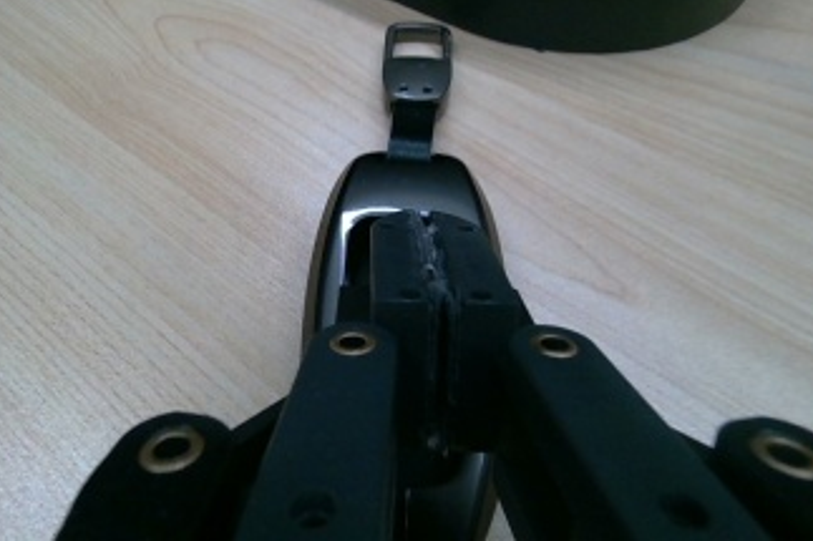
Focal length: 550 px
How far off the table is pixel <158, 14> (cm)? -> approximately 0.0 cm
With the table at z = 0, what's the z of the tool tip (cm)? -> approximately 1.5 cm
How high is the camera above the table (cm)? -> approximately 11.3 cm
